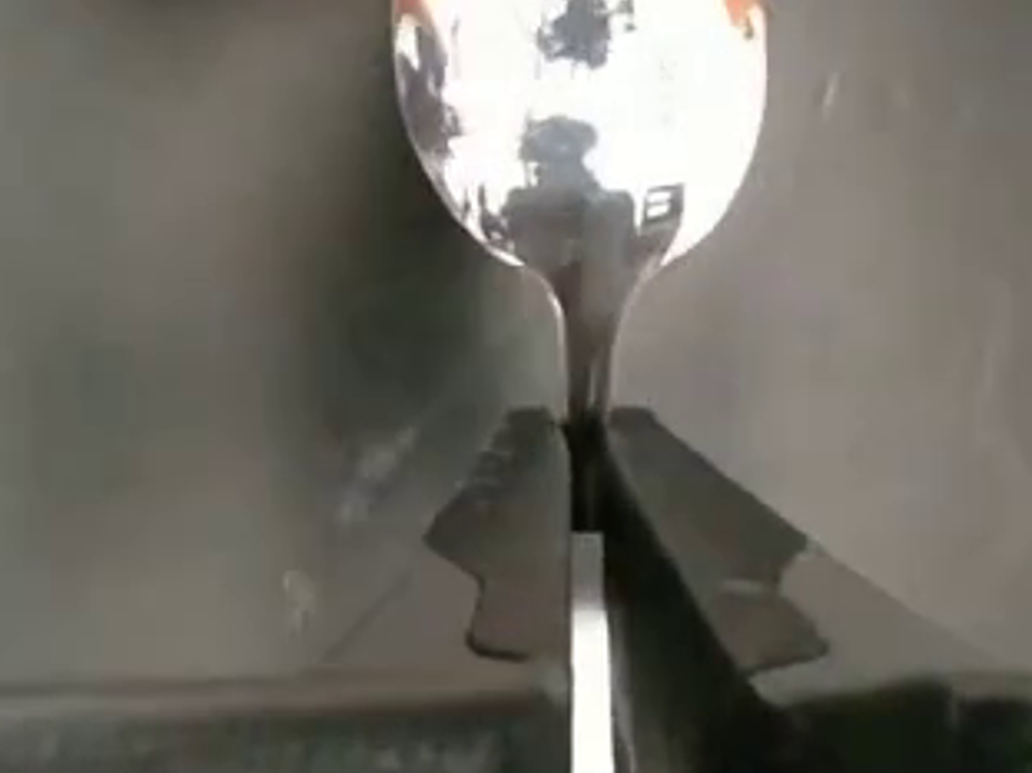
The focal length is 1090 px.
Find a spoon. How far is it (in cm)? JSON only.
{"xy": [582, 58], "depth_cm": 9.8}
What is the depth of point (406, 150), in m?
0.159
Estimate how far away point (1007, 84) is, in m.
0.167
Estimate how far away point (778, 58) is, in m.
0.163
